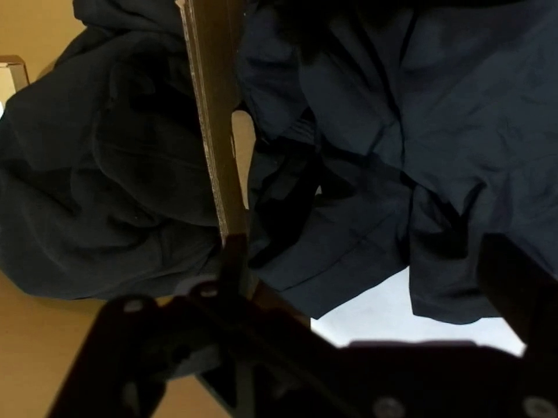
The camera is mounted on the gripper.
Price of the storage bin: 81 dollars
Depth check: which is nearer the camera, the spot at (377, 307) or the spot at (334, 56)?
the spot at (334, 56)
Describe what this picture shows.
A dark gripper is seen in front of crumpled dark fabric lying on either side of an upright cardboard wall, with a white surface showing at the lower right.
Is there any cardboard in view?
Yes, there is cardboard in view.
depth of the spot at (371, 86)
~34 centimeters
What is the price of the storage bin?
The storage bin costs 81 dollars.
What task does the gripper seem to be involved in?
It seems to be sorting or handling dark clothes in cardboard boxes.
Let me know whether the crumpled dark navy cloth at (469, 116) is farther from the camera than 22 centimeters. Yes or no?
yes
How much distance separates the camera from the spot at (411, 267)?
~33 centimeters
